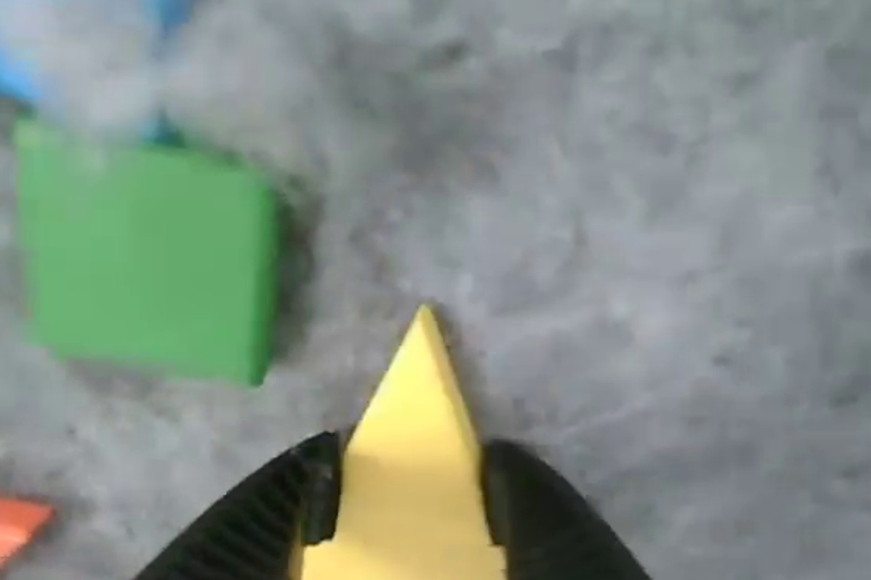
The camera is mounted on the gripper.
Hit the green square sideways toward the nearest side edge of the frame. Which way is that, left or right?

left

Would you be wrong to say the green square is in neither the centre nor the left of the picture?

yes

